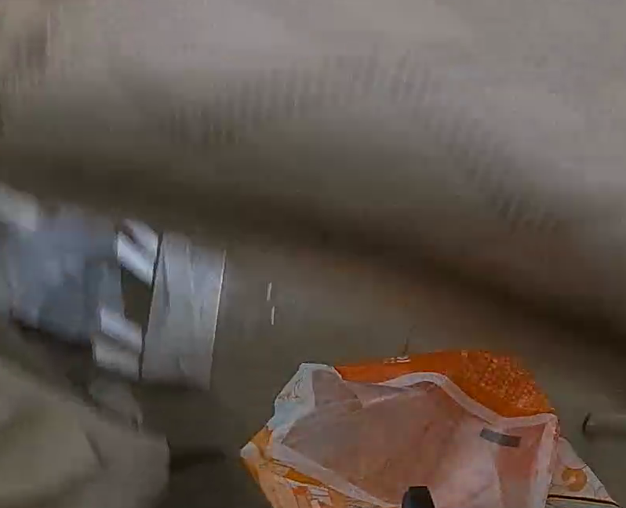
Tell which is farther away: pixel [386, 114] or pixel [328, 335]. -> pixel [328, 335]
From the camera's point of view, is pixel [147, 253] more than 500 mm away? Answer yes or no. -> yes
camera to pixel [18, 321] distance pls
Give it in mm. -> 684 mm
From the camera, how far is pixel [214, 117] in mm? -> 176 mm
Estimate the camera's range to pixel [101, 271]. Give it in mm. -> 787 mm
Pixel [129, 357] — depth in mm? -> 837 mm
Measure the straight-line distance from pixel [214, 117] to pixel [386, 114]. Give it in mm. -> 62 mm
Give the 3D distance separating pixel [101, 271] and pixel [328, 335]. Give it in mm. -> 419 mm
